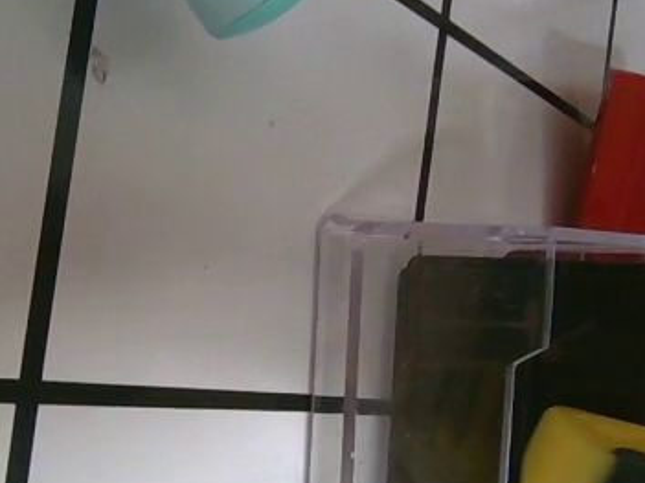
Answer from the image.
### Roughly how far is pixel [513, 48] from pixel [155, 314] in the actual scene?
Somewhere around 14.4 centimeters.

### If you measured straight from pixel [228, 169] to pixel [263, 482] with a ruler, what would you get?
It's about 6.7 centimeters.

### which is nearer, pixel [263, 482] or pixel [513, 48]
Pixel [263, 482], I think.

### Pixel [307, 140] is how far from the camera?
Maybe 16.1 centimeters.

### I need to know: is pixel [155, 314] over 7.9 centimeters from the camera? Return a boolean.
true

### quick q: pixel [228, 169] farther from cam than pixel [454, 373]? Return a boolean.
false

